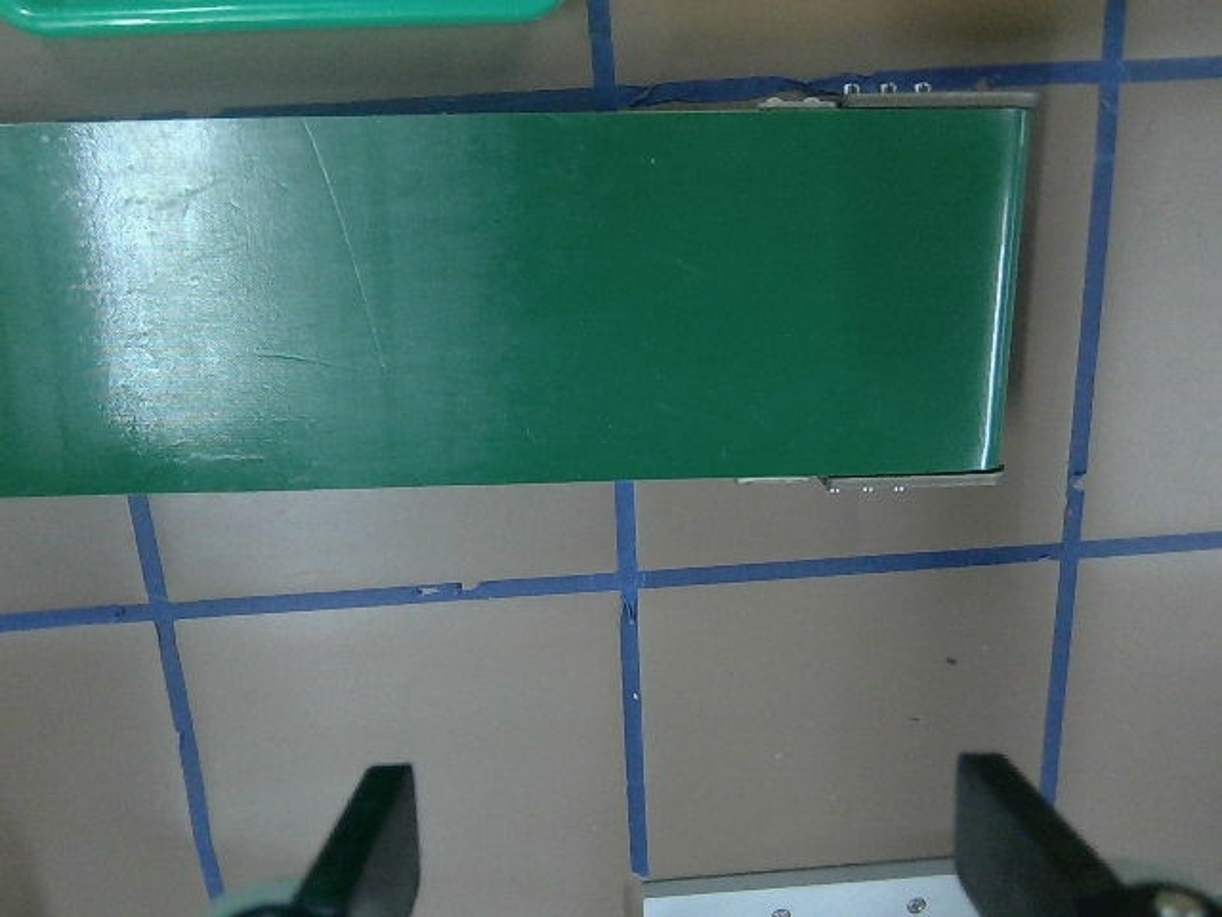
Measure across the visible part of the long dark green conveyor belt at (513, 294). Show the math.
Actual size ≈ 14.6 cm
Edge pixels: (511, 116), (517, 481)
Size in the image = √((517 - 511)² + (481 - 116)²) = 365 px
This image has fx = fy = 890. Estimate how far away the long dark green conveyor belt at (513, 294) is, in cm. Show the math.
Distance = focal length · actual size / size in the image = 890 · 14.6 / 365 = 35.6 cm
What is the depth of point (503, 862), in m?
0.52
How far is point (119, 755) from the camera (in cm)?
48.8
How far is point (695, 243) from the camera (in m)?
0.36
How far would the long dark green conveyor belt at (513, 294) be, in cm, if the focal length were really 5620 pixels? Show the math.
Distance = focal length · actual size / size in the image = 5620 · 14.6 / 365 = 224.8 cm
